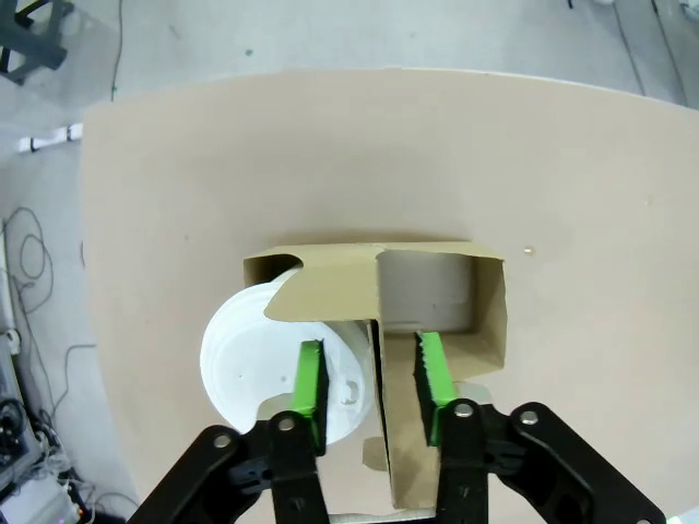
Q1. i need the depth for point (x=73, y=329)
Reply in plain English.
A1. The camera sees point (x=73, y=329) at a depth of 1404 mm.

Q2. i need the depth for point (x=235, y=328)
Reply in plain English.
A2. The camera sees point (x=235, y=328) at a depth of 180 mm.

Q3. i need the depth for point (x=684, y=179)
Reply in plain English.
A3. The camera sees point (x=684, y=179) at a depth of 322 mm.

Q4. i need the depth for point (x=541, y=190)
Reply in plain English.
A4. The camera sees point (x=541, y=190) at a depth of 335 mm.

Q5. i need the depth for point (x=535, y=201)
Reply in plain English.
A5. The camera sees point (x=535, y=201) at a depth of 337 mm.

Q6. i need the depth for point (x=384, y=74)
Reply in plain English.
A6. The camera sees point (x=384, y=74) at a depth of 328 mm.

